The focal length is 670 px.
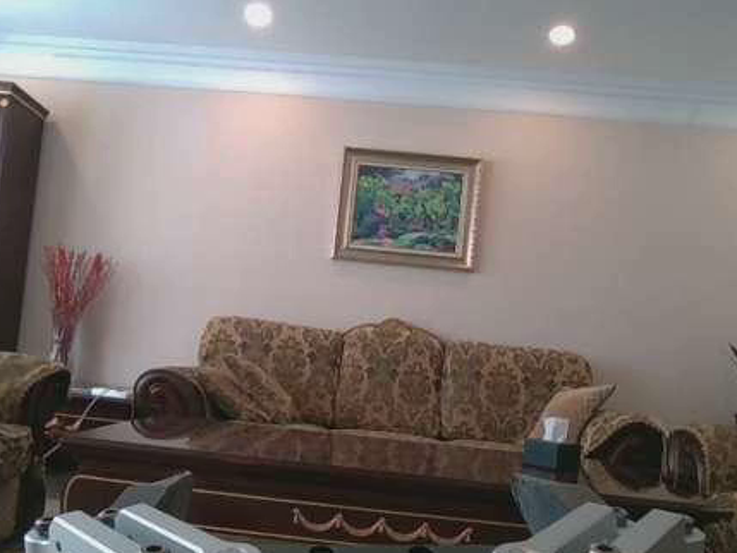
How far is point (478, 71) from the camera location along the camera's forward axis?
12.922 feet

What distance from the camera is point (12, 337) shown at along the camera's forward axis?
365.7 cm

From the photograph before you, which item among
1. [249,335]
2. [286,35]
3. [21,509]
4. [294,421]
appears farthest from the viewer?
[286,35]

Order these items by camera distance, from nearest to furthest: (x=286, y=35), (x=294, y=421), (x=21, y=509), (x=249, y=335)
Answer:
(x=21, y=509), (x=294, y=421), (x=249, y=335), (x=286, y=35)

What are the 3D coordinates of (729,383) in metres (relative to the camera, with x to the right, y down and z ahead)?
(1.943, 0.586, 3.717)

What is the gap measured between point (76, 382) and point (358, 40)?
243.2 cm

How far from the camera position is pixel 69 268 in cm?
356.1

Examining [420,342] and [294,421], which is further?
[420,342]

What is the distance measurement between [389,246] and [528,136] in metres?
1.00

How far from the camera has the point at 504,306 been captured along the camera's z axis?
3781mm

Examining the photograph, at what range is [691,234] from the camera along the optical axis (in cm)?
384.5

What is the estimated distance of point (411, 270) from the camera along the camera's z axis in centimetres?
380.7

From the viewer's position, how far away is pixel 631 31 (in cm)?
346.0

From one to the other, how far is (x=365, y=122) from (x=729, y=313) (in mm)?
2261

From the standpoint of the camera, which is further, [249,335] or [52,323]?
[52,323]

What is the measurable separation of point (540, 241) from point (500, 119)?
0.73 m

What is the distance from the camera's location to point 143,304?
3.76 metres

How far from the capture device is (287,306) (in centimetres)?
377.2

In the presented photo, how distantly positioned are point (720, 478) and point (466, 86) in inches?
96.66

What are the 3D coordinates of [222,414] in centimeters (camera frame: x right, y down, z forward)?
(-64.9, 61.4, 291.4)

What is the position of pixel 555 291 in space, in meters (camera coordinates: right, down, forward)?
(1.026, 0.087, 3.793)

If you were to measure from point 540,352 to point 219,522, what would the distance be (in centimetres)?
222.3
